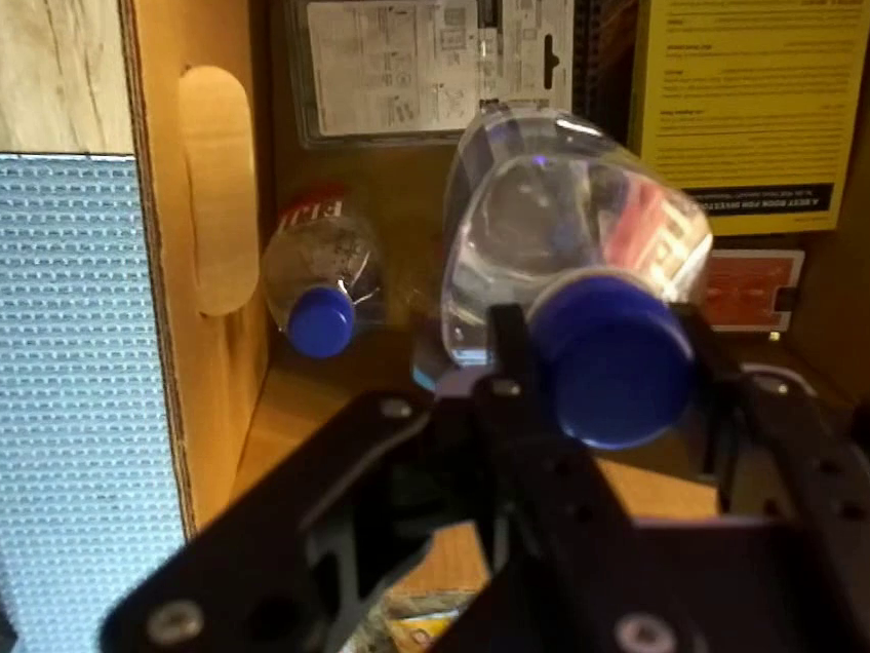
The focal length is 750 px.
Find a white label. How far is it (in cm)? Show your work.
Location: (397, 43)
Opposite edges: (313, 69), (477, 63)
Span in pixels = √((477 − 313)² + (69 − 63)²) = 164 px
Real span ≈ 9.6 cm
Depth = focal length × real span / span in pixels = 750 × 9.6 / 164 = 43.9 cm
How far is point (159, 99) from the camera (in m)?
0.243
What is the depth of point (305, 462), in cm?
10.6
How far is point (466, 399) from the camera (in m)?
0.132
